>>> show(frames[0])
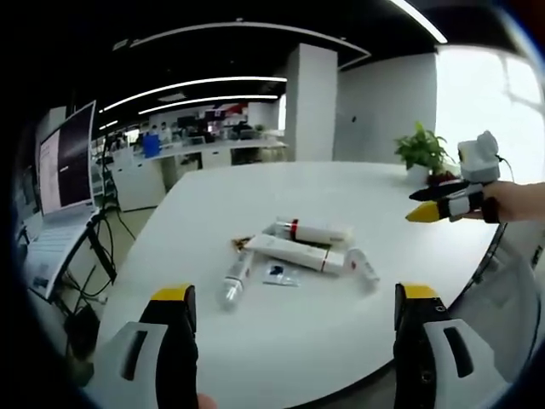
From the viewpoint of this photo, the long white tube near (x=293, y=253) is 32 centimetres away.
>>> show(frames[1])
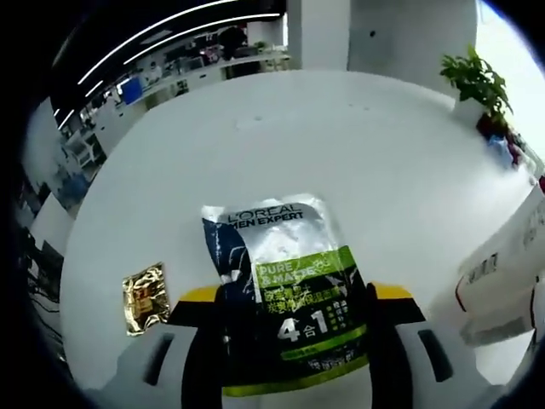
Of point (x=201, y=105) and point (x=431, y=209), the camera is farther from point (x=201, y=105).
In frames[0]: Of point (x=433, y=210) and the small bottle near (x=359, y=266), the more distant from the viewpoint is the small bottle near (x=359, y=266).
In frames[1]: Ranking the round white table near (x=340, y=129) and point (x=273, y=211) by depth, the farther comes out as the round white table near (x=340, y=129).
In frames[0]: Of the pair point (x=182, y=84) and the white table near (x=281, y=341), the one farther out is point (x=182, y=84).
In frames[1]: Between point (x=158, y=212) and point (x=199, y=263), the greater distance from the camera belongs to point (x=158, y=212).
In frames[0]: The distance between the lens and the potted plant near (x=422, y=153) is 75 centimetres.
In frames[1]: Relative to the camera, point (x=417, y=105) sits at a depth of 41 centimetres.
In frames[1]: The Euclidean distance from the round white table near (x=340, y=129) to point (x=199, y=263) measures 27 centimetres.
